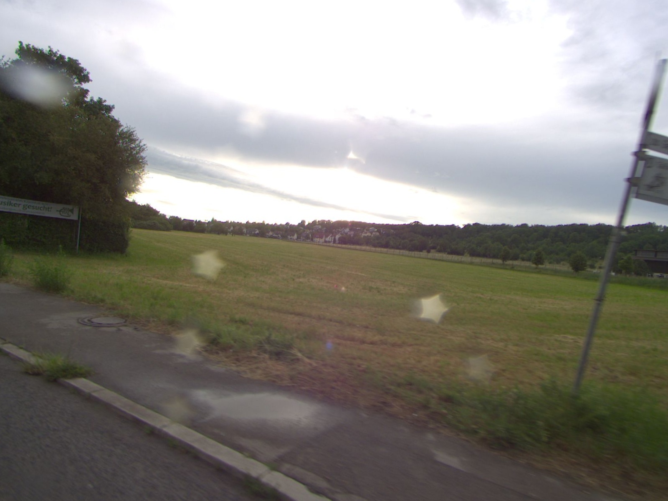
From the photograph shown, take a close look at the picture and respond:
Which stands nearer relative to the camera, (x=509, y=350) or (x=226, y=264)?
(x=509, y=350)

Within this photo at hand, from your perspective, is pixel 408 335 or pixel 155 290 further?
pixel 155 290

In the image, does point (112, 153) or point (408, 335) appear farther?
point (112, 153)

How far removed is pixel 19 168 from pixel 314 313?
1593cm

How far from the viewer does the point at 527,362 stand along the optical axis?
6802 mm

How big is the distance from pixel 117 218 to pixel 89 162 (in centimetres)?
503

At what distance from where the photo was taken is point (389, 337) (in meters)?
7.66

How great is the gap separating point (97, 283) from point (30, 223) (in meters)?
12.8

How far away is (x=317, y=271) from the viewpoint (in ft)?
99.0

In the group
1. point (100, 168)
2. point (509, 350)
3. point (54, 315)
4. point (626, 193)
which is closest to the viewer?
point (626, 193)

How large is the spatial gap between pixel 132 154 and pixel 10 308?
1721 centimetres

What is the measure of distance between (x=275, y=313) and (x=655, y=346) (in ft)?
29.6

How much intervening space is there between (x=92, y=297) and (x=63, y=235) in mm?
15998

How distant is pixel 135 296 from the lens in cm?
895

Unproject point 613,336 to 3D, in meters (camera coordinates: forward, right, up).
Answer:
(10.62, 7.26, -2.15)

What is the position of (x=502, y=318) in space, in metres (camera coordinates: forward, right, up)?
(11.85, 4.88, -1.91)

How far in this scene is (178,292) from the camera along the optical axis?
1061 centimetres

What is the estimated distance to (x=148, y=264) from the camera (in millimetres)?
21551

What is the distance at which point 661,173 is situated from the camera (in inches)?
153

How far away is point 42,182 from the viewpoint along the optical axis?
59.4 ft

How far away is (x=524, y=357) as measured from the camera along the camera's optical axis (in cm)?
704

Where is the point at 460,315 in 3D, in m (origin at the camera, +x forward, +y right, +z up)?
(11.44, 3.52, -1.76)

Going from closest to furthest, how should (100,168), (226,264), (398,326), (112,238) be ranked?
(398,326) → (100,168) → (112,238) → (226,264)
